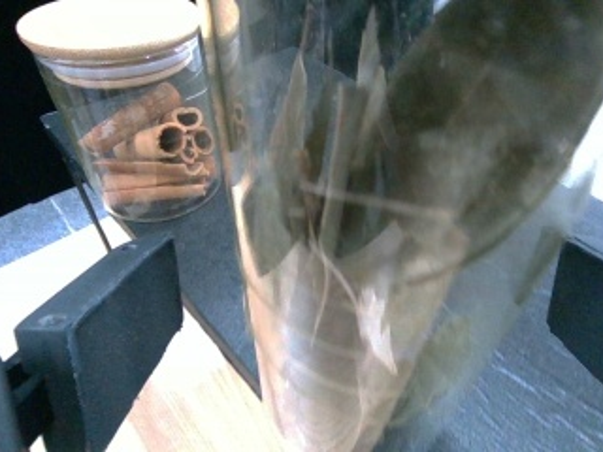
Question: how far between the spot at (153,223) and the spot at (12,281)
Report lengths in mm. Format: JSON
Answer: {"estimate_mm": 349}

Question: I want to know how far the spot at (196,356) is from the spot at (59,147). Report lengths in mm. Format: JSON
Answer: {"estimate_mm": 216}

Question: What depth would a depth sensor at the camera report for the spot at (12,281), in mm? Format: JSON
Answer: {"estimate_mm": 454}

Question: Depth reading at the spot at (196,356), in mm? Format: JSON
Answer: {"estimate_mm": 385}

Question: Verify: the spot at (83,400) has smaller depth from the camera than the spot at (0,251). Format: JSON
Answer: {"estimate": true}

